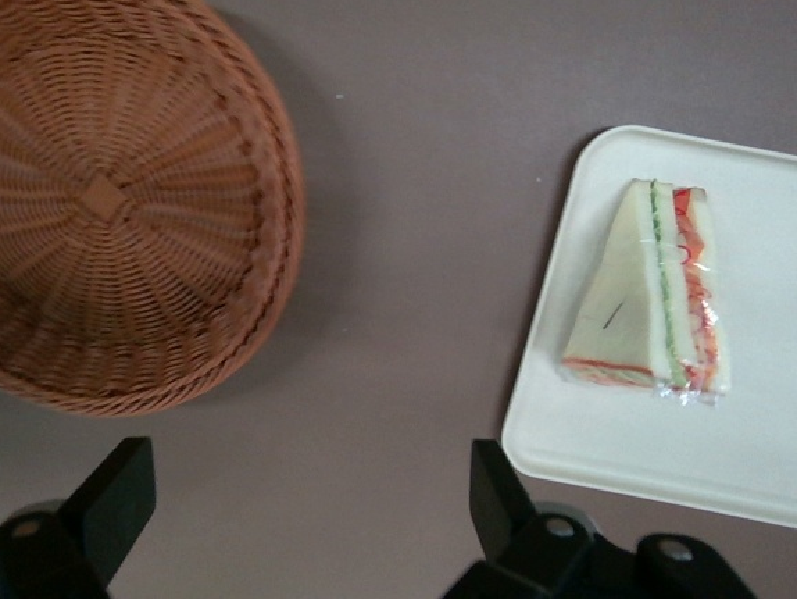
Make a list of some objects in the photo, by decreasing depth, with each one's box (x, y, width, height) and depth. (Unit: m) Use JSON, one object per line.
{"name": "white tray", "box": [503, 126, 294, 401], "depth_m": 0.408}
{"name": "wrapped sandwich", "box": [562, 181, 168, 218], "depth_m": 0.308}

